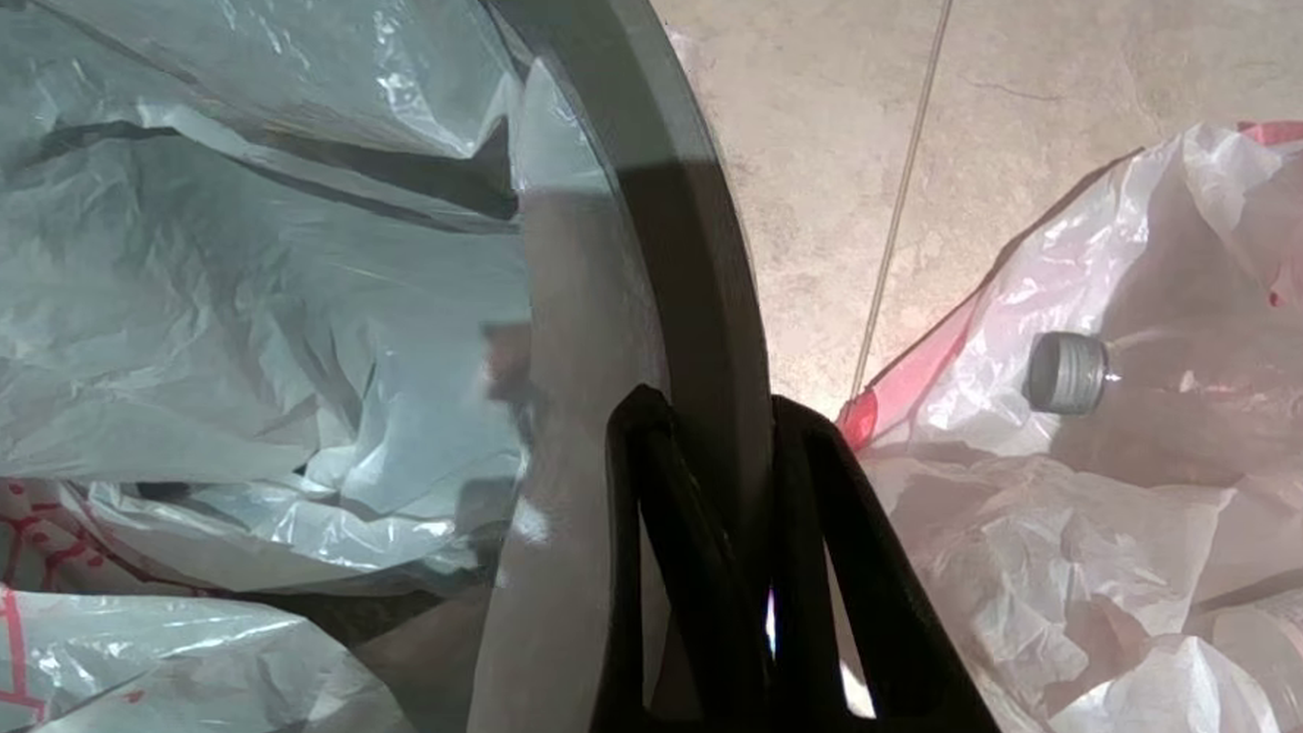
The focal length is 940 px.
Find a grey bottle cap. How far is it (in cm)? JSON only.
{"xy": [1066, 380], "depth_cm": 31.9}
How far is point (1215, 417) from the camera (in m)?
0.288
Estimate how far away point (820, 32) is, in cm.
36.5
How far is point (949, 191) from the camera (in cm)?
36.0
